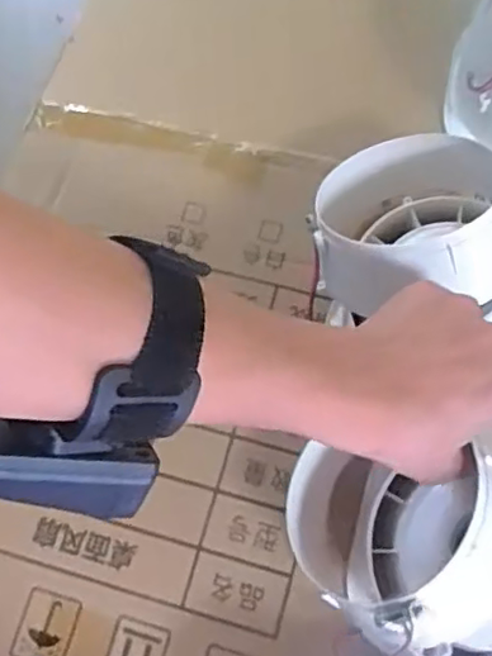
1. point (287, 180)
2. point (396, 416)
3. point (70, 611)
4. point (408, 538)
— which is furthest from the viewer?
point (287, 180)

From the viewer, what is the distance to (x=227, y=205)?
52.3cm

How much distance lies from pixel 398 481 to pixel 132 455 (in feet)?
0.649

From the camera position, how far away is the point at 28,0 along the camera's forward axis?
1181 mm

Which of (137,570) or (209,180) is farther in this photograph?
(209,180)

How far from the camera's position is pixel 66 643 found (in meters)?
0.463

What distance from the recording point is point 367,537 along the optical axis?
0.419m

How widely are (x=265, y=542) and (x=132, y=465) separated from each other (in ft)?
0.702

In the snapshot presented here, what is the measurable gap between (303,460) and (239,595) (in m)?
0.092

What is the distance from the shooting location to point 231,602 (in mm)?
458

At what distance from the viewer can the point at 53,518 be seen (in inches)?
18.97

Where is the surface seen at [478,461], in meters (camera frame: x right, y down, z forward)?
(0.115, 0.065, 0.368)

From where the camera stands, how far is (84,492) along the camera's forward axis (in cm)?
27.3

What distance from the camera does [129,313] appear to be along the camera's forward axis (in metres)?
0.226

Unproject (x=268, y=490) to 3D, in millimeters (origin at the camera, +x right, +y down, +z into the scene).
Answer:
(14, 100, 471)

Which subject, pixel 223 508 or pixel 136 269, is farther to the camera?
pixel 223 508

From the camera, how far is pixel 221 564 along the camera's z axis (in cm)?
46.4

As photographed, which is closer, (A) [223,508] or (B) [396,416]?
(B) [396,416]

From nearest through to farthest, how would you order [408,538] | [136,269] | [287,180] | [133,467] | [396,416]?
[136,269]
[133,467]
[396,416]
[408,538]
[287,180]

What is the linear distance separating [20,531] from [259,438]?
0.513ft

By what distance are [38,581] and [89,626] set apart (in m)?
0.041

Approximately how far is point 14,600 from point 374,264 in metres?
0.295

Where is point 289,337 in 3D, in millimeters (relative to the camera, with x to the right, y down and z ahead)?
(17, 3, 279)
